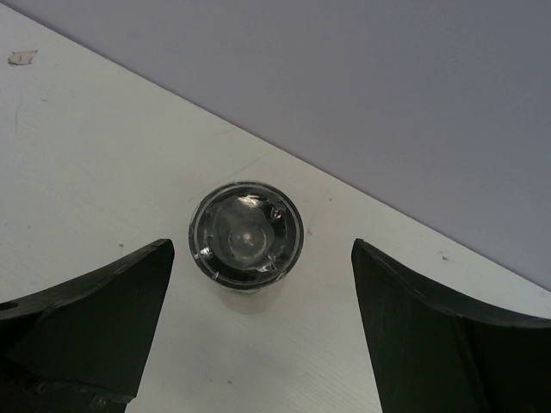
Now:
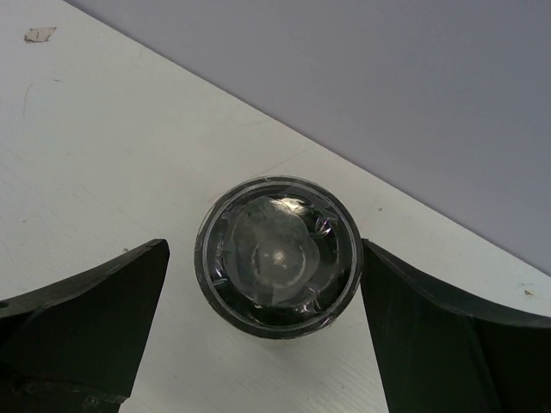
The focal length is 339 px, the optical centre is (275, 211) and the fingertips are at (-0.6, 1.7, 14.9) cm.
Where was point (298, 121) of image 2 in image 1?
[260, 130]
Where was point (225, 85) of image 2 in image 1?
[198, 100]
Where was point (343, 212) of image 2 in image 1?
[289, 204]
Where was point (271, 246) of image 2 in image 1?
[241, 230]
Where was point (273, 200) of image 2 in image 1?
[240, 198]
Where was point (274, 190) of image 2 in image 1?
[241, 191]
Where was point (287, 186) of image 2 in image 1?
[250, 187]
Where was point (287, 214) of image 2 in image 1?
[251, 207]
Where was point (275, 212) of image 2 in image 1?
[242, 206]
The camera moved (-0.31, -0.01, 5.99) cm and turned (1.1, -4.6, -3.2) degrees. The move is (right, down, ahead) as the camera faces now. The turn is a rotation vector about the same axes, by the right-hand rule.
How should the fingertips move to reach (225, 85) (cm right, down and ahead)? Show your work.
In image 1: (198, 100)
Lens distortion: small
Corrected for the turn = (198, 100) rotated by (-1.1, 4.6, 3.2) degrees = (233, 105)
Shift in y = 105 - 85 = 20 px
Pixels from centre = 105 - 211 = -106 px
Depth = (focal length * move down - pixels from centre * move ahead) / shift = (339 * (-0.01) - (-106) * 5.99) / 20 = (-3.39 - (-634.94)) / 20 = 631.55 / 20 = 31.6 cm
Right of the camera ≈ -4.7 cm
Down from the camera ≈ -11.9 cm
From the fingertips = (right, down, depth) - fingertips = (-4.7, -11.9, 31.6) - (-0.6, 1.7, 14.9) = (-4.1, -13.6, 16.7) cm
Between the fingers? no
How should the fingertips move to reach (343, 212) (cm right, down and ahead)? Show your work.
In image 1: (289, 204)
Lens distortion: small
Corrected for the turn = (289, 204) rotated by (-1.1, 4.6, 3.2) degrees = (317, 212)
Shift in x = 317 - 343 = -26 px
Pixels from centre = 317 - 275 = 42 px
Depth = (focal length * move right - pixels from centre * move ahead) / shift = (339 * (-0.31) - 42 * 5.99) / (-26) = (-105.09 - 251.58) / (-26) = -356.67 / (-26) = 13.7 cm
Right of the camera = (x - centre x) * depth / focal length = (343 - 275) * 13.7 / 339 = 2.7 cm
Down from the camera = (y - centre y) * depth / focal length = (212 - 211) * 13.7 / 339 = 0.0 cm
From the fingertips = (right, down, depth) - fingertips = (2.7, 0.0, 13.7) - (-0.6, 1.7, 14.9) = (3.3, -1.7, -1.2) cm
Between the fingers? no
